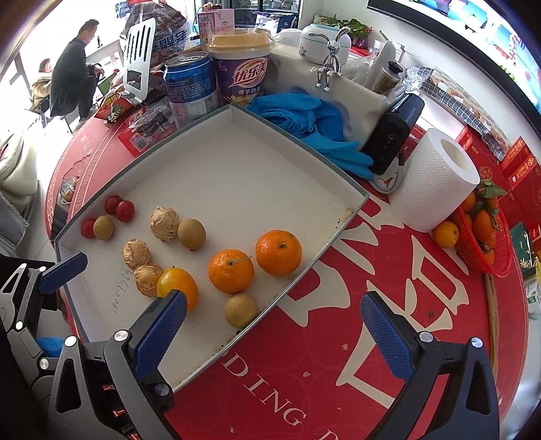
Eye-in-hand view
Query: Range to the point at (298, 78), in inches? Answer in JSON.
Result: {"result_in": 8.0}
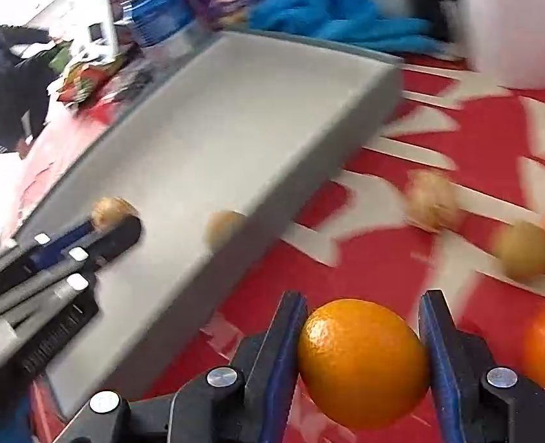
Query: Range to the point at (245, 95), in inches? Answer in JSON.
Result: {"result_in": 12.5}
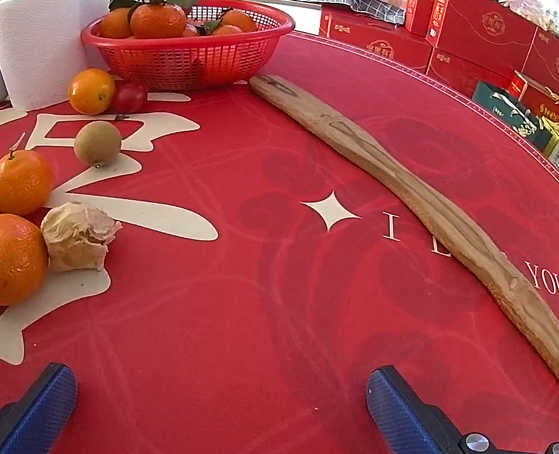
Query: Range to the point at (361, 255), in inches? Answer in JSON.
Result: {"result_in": 6.0}
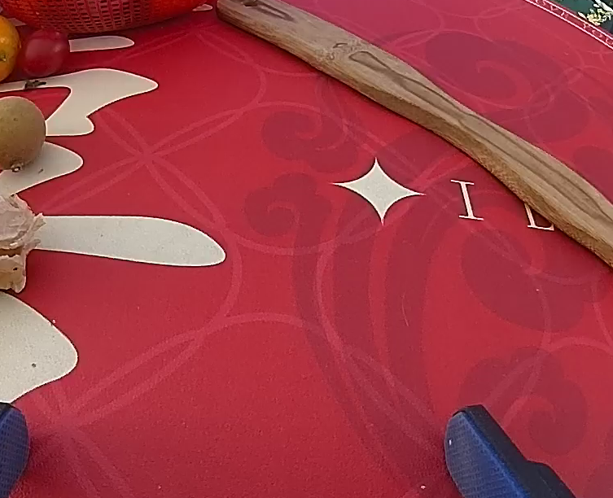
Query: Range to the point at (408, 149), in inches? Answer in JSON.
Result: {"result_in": 7.1}
